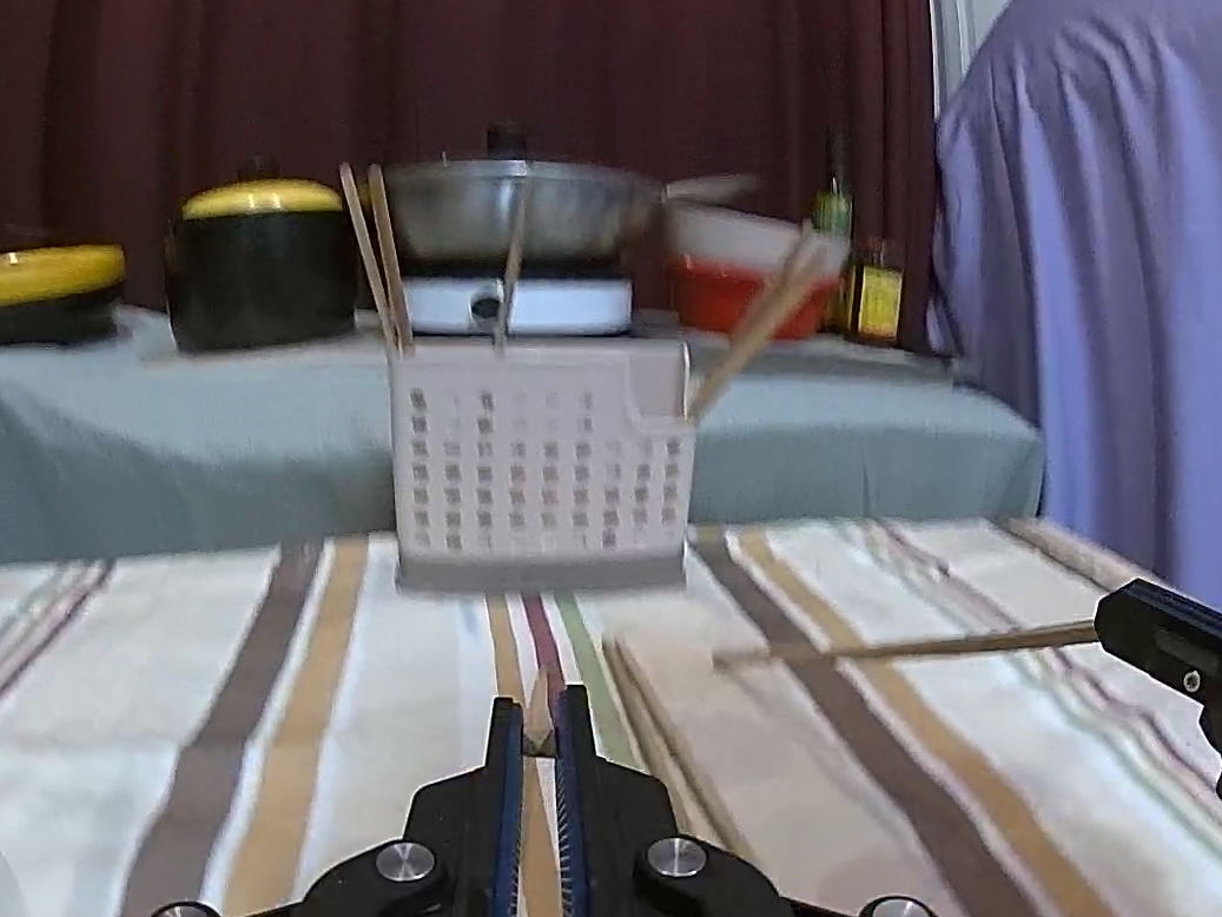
**Question:** Estimate the white perforated utensil holder at 542,467's real width, not how big it looks in the image. Write numbers in words.
**Answer:** Seven inches.

**Question:** Quick one: depth of the wooden chopstick at 785,653? Write numbers in words.
**Answer:** Fifteen inches.

**Question:** Distance, the wooden chopstick at 785,653 to the white perforated utensil holder at 542,467? Write numbers in words.
**Answer:** Seven inches.

**Question:** Let me know the depth of the white perforated utensil holder at 542,467. Write numbers in words.
**Answer:** Seventeen inches.

